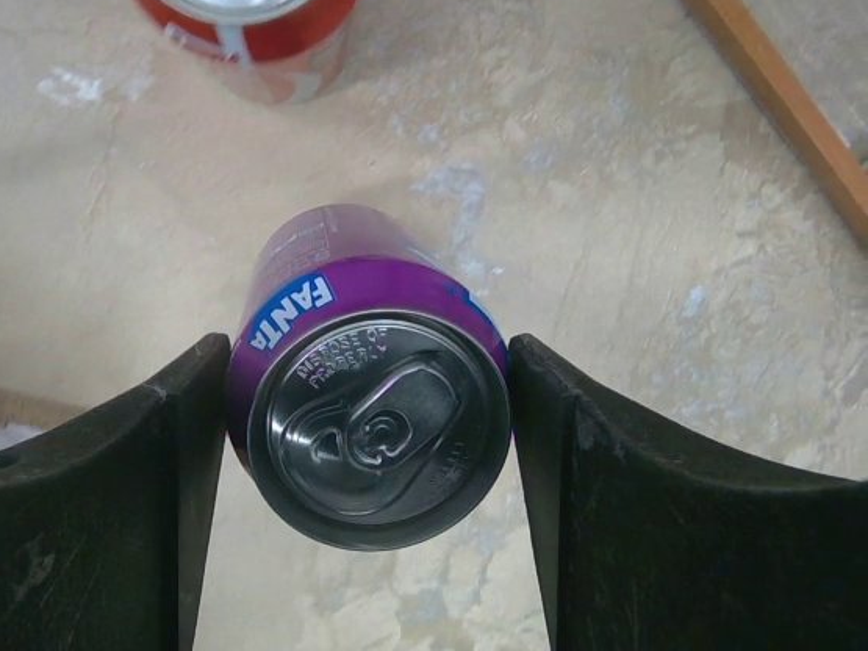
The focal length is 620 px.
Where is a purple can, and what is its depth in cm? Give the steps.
Pixel: (369, 407)
Endpoints: (229, 377), (504, 377)
Span in pixels = 504 - 229 = 275 px
True span: about 5.6 cm
Depth = focal length * true span / span in pixels = 620 * 5.6 / 275 = 12.6 cm
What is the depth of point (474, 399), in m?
0.124
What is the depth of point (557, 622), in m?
0.106
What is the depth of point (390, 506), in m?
0.127
